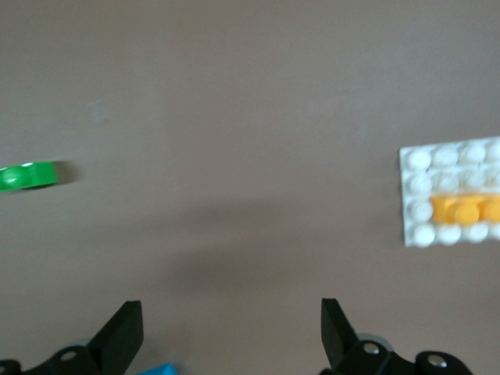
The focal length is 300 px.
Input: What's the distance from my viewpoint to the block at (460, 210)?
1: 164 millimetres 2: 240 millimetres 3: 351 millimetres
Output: 3
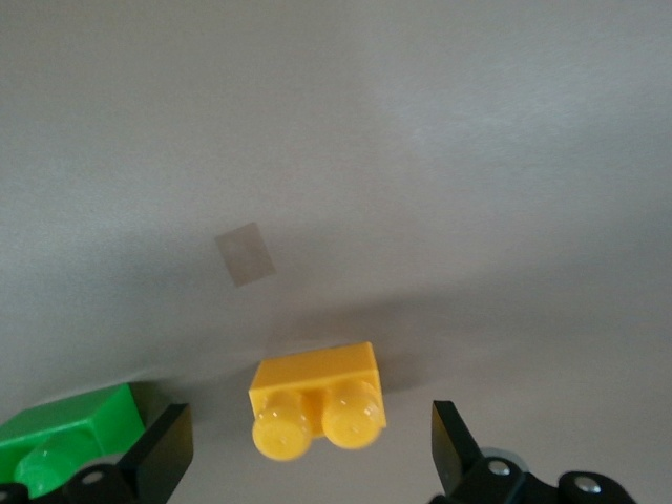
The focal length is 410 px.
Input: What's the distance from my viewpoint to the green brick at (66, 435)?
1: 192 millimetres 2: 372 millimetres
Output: 1
